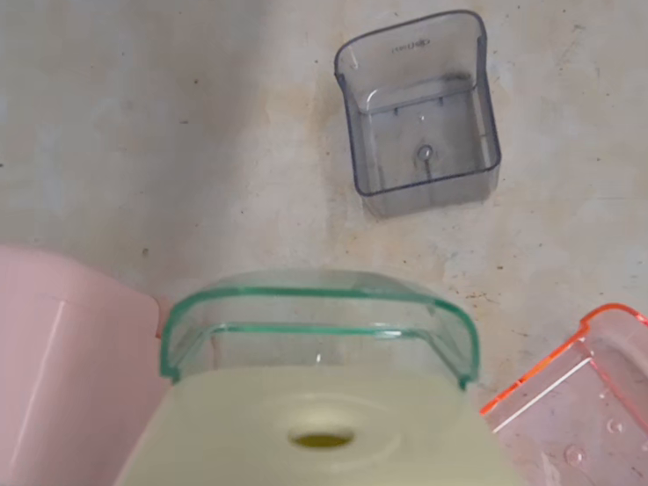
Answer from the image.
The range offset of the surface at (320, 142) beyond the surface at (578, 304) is 4.5 cm.
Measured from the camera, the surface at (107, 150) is 27.0 cm away.
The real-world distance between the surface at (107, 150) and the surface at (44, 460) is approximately 14.8 cm.
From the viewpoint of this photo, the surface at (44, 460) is 15.8 cm away.
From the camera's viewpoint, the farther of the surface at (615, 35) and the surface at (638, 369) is the surface at (615, 35).
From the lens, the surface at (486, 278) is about 20.9 cm away.
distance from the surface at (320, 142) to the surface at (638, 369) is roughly 13.7 cm
